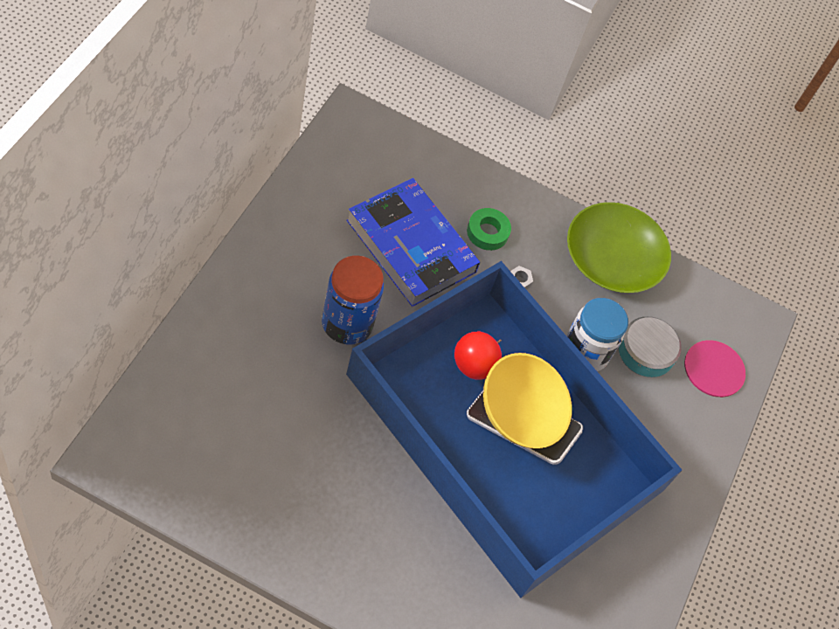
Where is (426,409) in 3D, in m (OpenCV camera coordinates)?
(0.009, 0.129, 1.658)

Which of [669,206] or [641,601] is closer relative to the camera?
[641,601]

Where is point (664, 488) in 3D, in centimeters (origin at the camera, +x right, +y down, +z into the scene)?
(33.0, 23.5, 164.0)

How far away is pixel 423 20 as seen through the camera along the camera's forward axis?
3.036m

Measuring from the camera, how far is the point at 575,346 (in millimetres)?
1691

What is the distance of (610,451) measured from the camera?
5.484 feet

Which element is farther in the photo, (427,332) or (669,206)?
(669,206)

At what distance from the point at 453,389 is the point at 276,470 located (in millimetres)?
271

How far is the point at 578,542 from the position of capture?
151.9cm

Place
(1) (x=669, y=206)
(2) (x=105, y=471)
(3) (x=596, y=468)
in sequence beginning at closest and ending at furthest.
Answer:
1. (2) (x=105, y=471)
2. (3) (x=596, y=468)
3. (1) (x=669, y=206)

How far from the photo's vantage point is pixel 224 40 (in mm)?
1550

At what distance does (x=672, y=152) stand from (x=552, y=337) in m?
1.578

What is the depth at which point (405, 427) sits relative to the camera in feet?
5.207

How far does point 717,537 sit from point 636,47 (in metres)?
1.380

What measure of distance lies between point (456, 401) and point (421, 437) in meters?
0.129

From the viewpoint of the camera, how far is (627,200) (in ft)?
9.909

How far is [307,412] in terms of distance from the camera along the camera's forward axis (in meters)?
1.630
